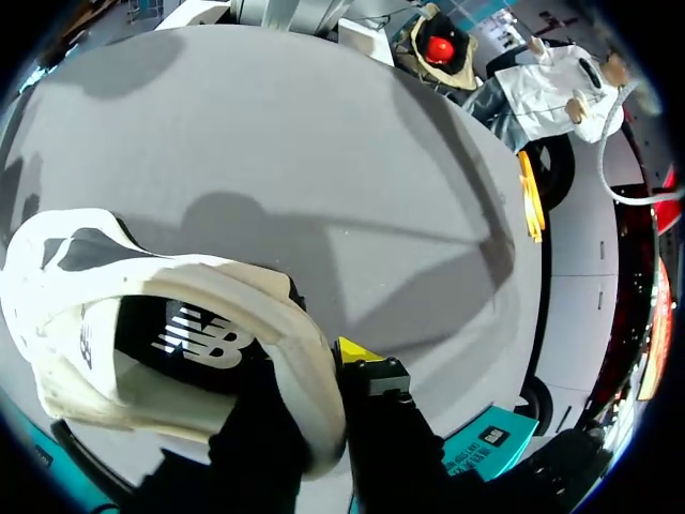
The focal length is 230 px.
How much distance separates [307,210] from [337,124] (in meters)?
0.101

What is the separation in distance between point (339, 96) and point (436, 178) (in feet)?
0.513

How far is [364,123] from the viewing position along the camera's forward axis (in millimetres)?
220

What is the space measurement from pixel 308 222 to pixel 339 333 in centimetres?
10.3

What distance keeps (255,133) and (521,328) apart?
25.19 inches

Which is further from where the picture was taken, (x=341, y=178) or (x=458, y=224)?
(x=458, y=224)

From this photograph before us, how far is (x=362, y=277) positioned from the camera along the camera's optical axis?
20.9 cm

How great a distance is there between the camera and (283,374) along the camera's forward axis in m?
0.071

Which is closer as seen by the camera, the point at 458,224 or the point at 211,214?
the point at 211,214

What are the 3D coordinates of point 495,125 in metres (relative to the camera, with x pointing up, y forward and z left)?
(0.654, 0.782, -0.802)

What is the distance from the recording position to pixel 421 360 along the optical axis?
9.40 inches

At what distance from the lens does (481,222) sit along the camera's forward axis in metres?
0.303

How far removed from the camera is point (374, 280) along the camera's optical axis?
21.4cm

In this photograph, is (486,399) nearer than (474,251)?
No

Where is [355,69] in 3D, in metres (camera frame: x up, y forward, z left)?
(0.246, 0.222, -0.027)

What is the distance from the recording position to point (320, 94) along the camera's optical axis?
0.200 m

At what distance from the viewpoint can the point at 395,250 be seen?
0.226 metres
